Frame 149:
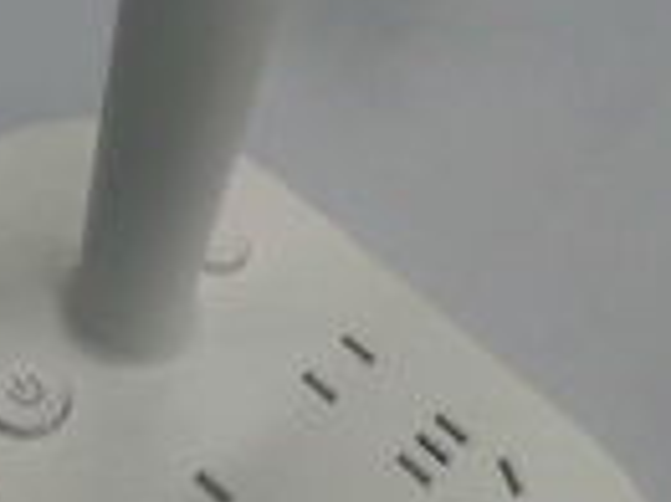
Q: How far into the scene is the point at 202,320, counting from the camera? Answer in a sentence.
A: The range from the camera to the point at 202,320 is 21.7 cm.
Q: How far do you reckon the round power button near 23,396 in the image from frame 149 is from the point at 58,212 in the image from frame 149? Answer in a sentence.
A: The segment joining the round power button near 23,396 in the image from frame 149 and the point at 58,212 in the image from frame 149 has a length of 4.4 cm.
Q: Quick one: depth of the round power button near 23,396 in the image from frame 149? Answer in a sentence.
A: The distance from the camera to the round power button near 23,396 in the image from frame 149 comes out to 19.4 cm.
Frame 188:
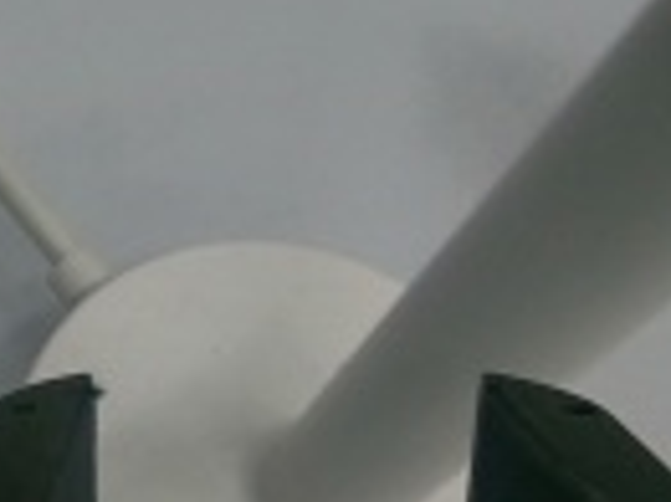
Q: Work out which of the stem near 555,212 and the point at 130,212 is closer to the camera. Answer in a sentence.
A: Checking the stem near 555,212 against the point at 130,212, the one with less depth is the stem near 555,212.
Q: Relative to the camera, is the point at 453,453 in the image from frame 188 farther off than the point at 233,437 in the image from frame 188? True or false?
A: false
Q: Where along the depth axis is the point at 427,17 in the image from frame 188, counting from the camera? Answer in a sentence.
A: The picture puts the point at 427,17 in the image from frame 188 at a depth of 30.8 cm.
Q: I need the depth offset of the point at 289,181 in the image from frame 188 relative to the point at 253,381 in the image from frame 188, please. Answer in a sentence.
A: Along the optical axis, the point at 289,181 in the image from frame 188 lies beyond the point at 253,381 in the image from frame 188 by 7.1 cm.
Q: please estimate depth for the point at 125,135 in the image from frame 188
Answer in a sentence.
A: Along the camera's viewing axis, the point at 125,135 in the image from frame 188 is 24.3 cm out.
